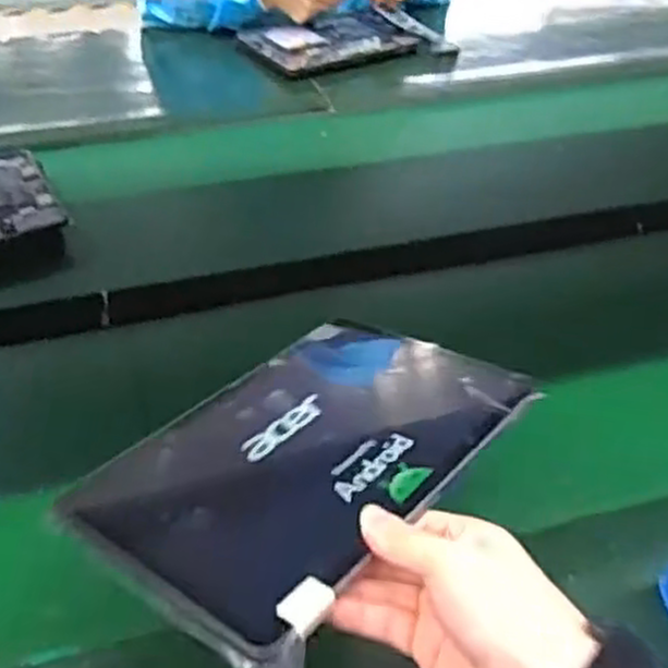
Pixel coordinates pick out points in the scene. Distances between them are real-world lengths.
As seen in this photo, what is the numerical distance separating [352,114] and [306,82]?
102mm

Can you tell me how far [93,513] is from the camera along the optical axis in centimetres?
45.9

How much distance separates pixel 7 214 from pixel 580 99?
0.754 metres

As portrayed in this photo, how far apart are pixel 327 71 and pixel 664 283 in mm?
531

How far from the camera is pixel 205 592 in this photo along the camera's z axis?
16.00 inches

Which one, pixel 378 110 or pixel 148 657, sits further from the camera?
pixel 378 110

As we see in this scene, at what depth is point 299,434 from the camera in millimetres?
503

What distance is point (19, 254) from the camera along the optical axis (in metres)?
0.815

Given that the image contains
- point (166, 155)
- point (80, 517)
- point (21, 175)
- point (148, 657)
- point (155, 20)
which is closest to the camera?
point (80, 517)

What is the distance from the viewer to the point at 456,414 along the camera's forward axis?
50.8cm

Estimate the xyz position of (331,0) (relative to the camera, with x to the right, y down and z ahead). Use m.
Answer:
(-0.004, -0.511, 1.219)

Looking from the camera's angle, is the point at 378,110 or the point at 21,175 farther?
the point at 378,110

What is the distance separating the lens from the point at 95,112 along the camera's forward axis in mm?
1448

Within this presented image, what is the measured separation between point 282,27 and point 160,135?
0.360 meters

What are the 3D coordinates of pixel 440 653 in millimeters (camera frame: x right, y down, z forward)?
(48, 143, 399)

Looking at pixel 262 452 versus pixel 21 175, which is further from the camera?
pixel 21 175

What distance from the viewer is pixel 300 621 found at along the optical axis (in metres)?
0.385

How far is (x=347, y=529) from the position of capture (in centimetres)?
42.8

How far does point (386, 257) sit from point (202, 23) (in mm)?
607

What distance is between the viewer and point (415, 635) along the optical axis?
1.346 feet

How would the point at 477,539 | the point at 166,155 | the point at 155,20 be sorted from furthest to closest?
1. the point at 155,20
2. the point at 166,155
3. the point at 477,539

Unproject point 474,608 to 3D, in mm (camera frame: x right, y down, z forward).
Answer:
(59, 114, 369)

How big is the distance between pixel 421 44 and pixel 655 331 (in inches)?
22.31
